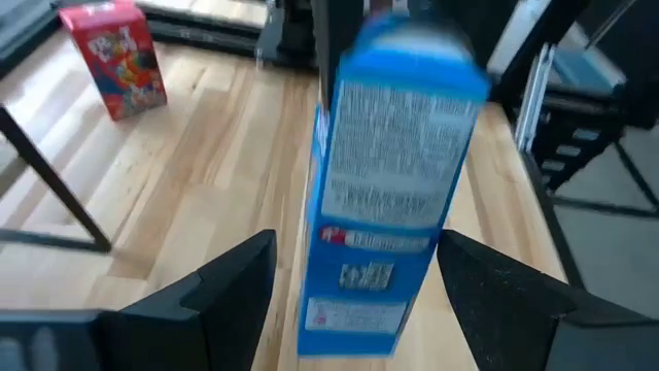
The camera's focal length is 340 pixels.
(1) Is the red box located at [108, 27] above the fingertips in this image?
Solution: yes
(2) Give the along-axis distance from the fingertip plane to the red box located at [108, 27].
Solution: 282 mm
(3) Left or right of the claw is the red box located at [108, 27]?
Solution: left
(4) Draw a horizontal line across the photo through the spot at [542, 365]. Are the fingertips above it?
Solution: yes
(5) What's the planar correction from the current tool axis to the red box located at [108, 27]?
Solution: left: 243 mm; up: 95 mm
